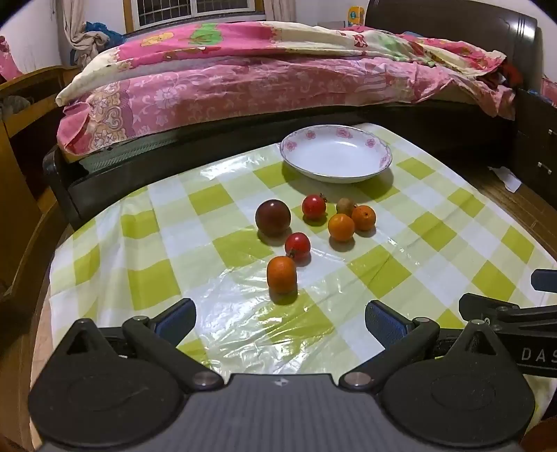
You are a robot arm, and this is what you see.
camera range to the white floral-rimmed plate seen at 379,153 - 40.7 cm.
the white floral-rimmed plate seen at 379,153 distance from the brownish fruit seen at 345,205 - 16.2 cm.
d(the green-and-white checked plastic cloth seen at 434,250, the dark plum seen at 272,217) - 20.6 cm.
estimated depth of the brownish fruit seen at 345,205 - 32.2 cm.
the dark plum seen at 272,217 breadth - 4.2 cm.
